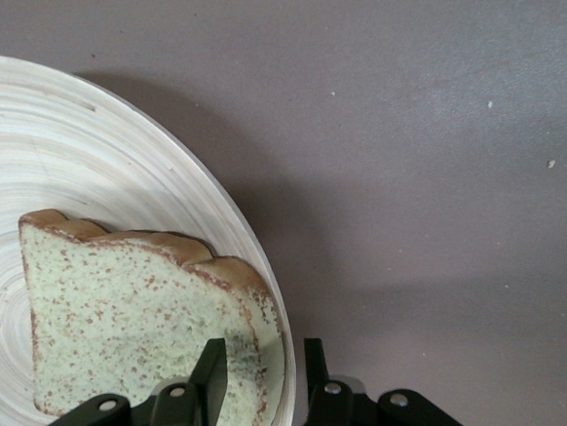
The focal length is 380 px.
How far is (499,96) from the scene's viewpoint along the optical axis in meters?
0.181

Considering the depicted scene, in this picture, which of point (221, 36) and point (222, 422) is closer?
point (222, 422)

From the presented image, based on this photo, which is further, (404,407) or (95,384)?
(95,384)

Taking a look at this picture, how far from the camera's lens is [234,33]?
0.641ft

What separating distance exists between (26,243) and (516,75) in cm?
25.3

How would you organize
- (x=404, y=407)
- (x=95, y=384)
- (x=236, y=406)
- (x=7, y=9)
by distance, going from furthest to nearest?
(x=7, y=9) → (x=95, y=384) → (x=236, y=406) → (x=404, y=407)

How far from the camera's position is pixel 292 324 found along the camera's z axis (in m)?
0.215

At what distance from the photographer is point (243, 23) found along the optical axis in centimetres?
19.4

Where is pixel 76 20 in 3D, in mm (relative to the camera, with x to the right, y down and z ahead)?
(-112, -104, 207)

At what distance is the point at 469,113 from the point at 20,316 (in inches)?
10.93

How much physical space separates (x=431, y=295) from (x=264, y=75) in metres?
0.146

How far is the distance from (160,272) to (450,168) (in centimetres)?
14.9

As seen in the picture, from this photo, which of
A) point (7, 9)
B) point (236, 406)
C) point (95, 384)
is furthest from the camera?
point (7, 9)

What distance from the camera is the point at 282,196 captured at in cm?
20.5

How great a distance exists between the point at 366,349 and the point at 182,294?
0.110 m

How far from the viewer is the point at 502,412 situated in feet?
0.670

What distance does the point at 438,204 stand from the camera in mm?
193

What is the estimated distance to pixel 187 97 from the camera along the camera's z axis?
20.5cm

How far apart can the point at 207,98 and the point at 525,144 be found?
0.163 meters

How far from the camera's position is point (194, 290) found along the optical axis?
0.536 feet

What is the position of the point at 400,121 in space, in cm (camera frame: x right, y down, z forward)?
(5.9, -4.6, 19.0)

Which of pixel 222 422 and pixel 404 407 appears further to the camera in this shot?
pixel 222 422

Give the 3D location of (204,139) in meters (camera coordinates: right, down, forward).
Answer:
(-0.043, -0.040, 0.207)
